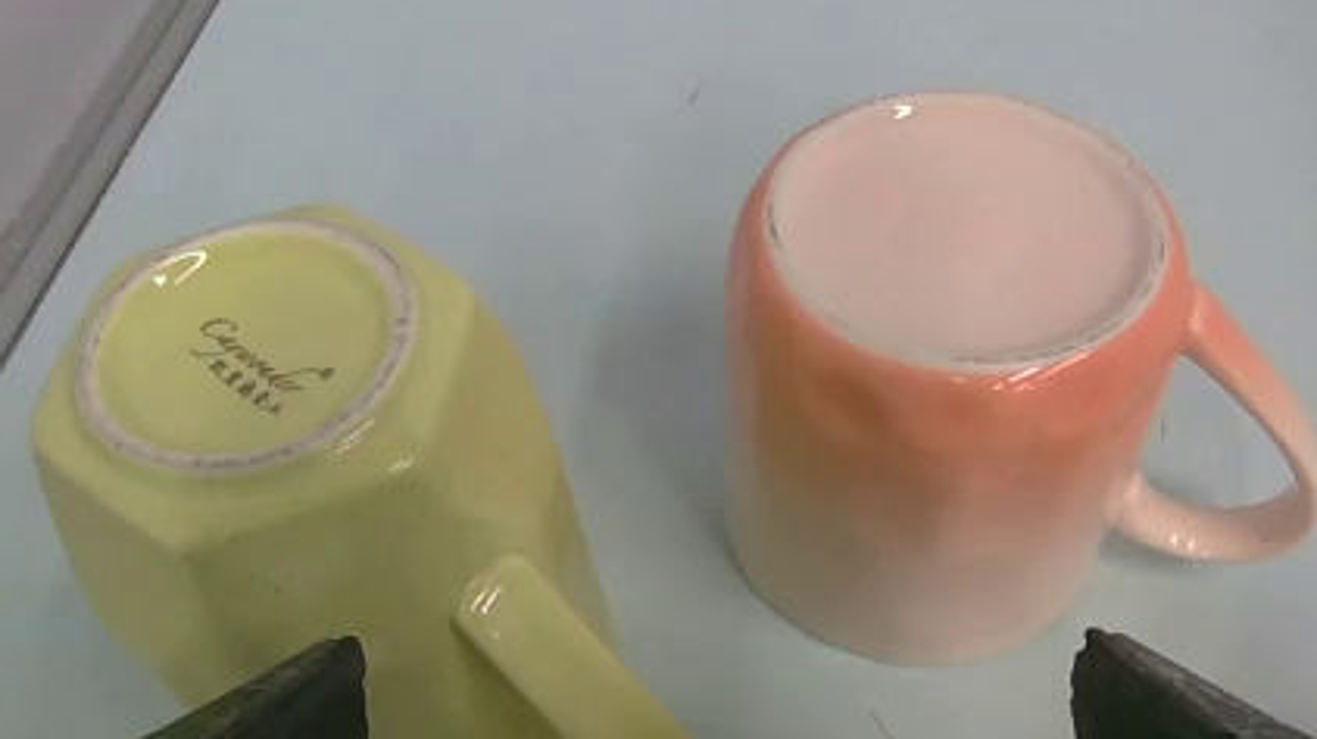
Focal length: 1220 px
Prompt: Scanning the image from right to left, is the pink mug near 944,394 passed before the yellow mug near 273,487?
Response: Yes

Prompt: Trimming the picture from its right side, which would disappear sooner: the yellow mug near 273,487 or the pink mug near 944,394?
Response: The pink mug

